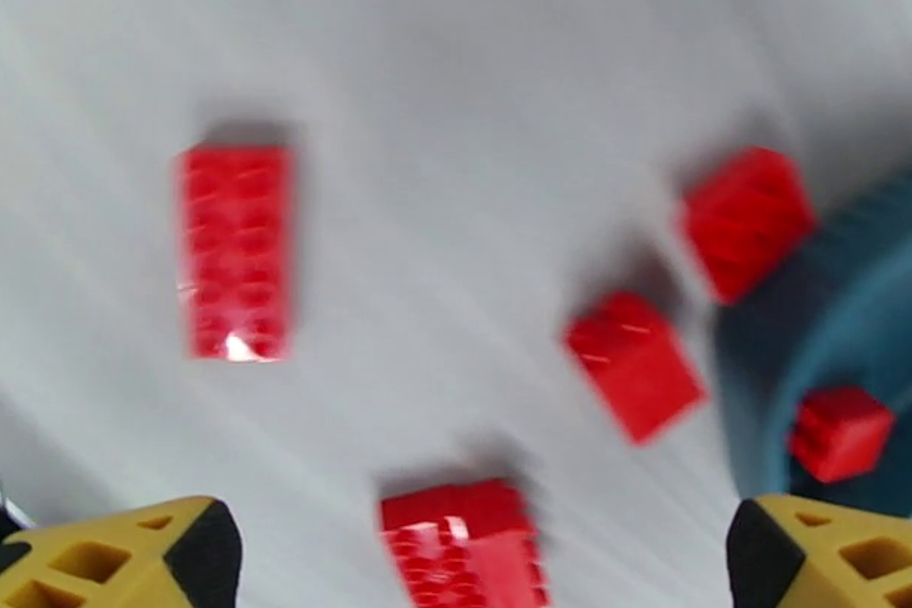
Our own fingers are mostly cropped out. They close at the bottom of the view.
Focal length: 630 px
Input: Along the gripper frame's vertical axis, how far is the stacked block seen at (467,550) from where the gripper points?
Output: It's 4.5 inches down in the gripper's frame.
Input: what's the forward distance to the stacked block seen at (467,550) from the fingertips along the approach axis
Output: 3.2 inches in the pointing direction.
